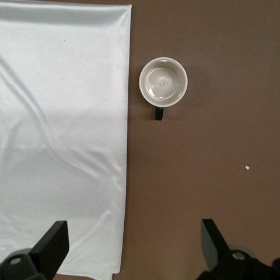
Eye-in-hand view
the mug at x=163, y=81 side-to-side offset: Right 4.5 centimeters.
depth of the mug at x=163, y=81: 51.8 centimeters.
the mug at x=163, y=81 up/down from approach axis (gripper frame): Up 15.4 centimeters.
